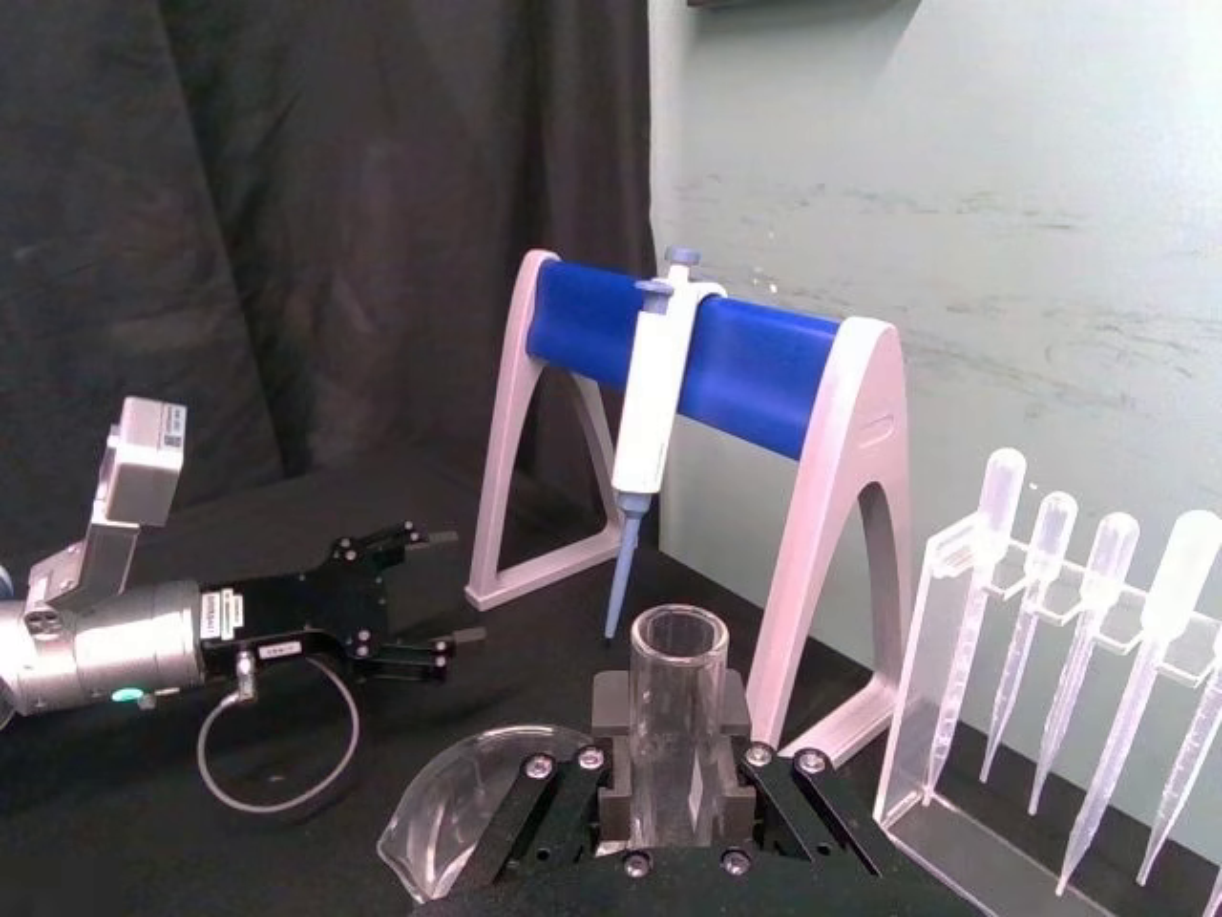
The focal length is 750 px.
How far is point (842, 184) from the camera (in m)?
0.759
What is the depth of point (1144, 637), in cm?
29.0
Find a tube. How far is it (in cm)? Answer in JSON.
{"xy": [680, 640], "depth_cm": 15.0}
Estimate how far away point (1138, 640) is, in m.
0.290
